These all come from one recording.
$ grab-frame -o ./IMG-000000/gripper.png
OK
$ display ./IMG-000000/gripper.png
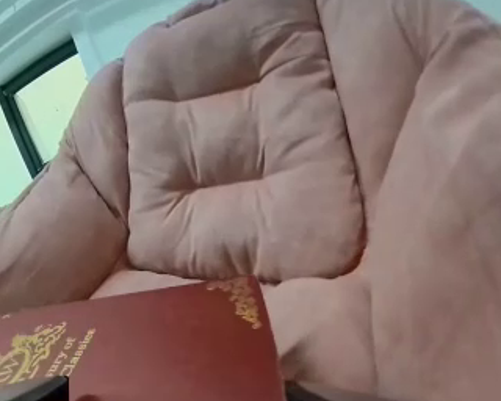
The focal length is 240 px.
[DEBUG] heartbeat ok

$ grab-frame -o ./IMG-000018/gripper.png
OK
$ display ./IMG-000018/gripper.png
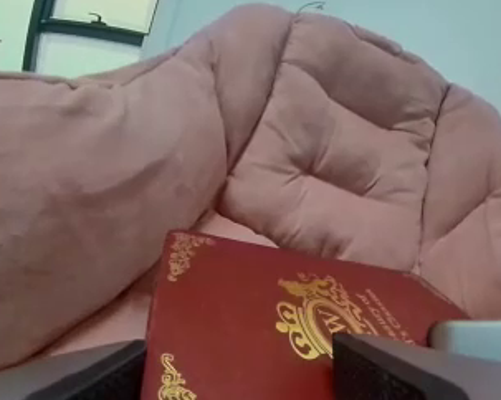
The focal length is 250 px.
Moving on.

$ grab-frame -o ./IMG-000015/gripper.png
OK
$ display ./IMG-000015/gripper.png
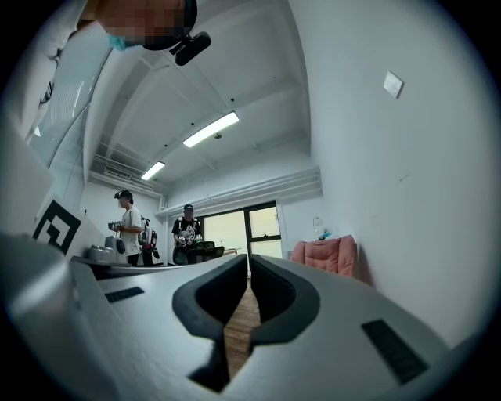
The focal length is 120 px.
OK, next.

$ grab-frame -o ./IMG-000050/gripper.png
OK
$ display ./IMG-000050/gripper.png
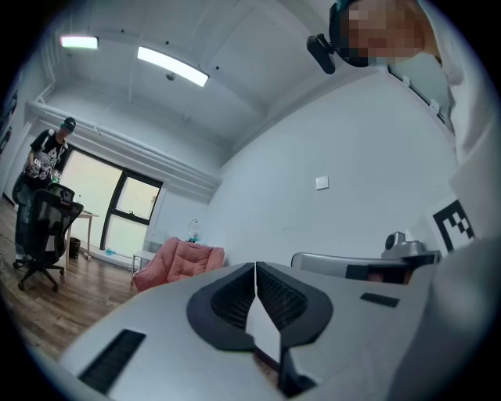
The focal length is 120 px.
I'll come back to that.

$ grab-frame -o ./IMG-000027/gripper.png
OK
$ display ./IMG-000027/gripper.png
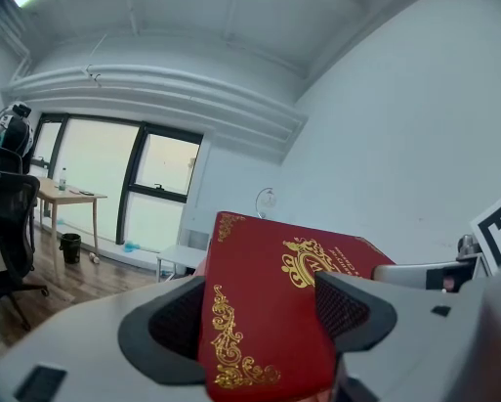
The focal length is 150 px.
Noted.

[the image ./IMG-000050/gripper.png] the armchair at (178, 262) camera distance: 958 mm
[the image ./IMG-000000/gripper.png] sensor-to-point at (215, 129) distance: 344 mm
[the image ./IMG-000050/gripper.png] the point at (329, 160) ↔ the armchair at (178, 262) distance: 1563 mm
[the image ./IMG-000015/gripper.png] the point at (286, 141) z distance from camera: 2710 mm
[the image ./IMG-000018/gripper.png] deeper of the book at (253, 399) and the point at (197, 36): the point at (197, 36)
